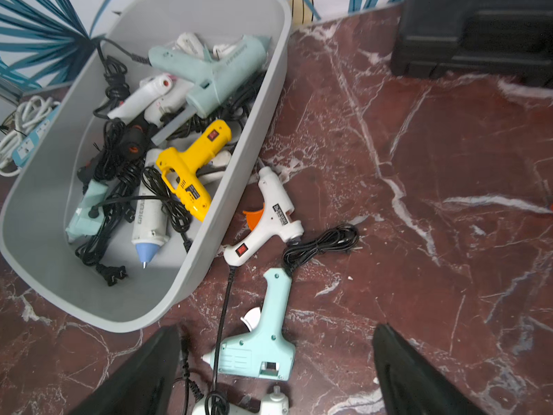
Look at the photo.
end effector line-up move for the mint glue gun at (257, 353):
left by 2.0 centimetres and down by 17.1 centimetres
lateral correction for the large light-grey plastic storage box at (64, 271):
left
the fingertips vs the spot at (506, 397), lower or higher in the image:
higher
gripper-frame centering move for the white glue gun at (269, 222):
left by 0.8 centimetres and down by 7.0 centimetres
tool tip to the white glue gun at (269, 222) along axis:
20.4 centimetres
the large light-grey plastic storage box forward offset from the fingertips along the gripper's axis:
18.5 centimetres
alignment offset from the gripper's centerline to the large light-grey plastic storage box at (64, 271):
left by 29.4 centimetres and down by 13.4 centimetres
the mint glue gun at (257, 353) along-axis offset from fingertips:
10.3 centimetres
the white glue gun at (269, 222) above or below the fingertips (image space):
above
